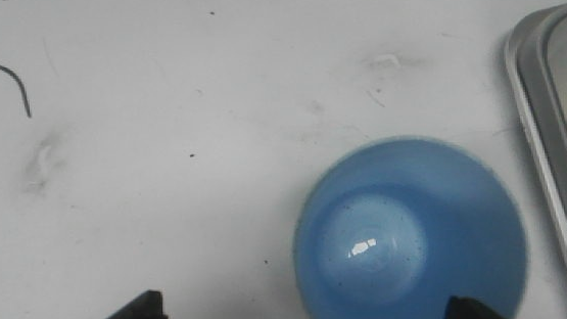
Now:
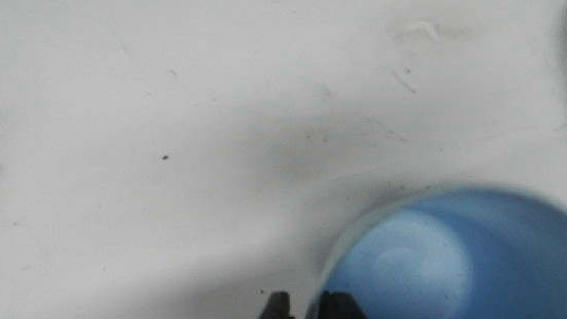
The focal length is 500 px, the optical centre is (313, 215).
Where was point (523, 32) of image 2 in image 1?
[465, 62]
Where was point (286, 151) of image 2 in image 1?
[285, 151]
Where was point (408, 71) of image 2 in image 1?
[378, 90]
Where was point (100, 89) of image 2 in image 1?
[143, 104]
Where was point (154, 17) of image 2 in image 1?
[185, 51]
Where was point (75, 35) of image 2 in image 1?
[125, 63]
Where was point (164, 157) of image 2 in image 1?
[191, 155]
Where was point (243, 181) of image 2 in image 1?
[252, 174]
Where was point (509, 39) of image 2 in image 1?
[455, 67]
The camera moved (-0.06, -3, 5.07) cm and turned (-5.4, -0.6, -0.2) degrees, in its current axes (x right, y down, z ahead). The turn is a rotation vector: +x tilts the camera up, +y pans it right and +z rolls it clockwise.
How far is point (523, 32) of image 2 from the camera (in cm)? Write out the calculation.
Match in image 1: (465, 62)
Lens distortion: small
Corrected for the turn = (465, 62) rotated by (5.4, 0.6, 0.2) degrees = (477, 9)
Disparity in x = 477 - 523 = -46 px
Pixels from centre = 477 - 313 = 164 px
Depth = (focal length * move right - pixels from centre * move ahead) / disparity = (500 * (-0.06) - 164 * 5.07) / (-46) = (-30 - 831.48) / (-46) = -861.48 / (-46) = 18.7 cm
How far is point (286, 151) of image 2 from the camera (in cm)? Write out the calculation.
Match in image 1: (285, 151)
Lens distortion: small
Corrected for the turn = (285, 151) rotated by (5.4, 0.6, 0.2) degrees = (290, 102)
Disparity in y = 102 - 151 = -49 px
Pixels from centre = 102 - 215 = -113 px
Depth = (focal length * move down - pixels from centre * move ahead) / disparity = (500 * (-3) - (-113) * 5.07) / (-49) = (-1500 - (-572.91)) / (-49) = -927.09 / (-49) = 18.9 cm
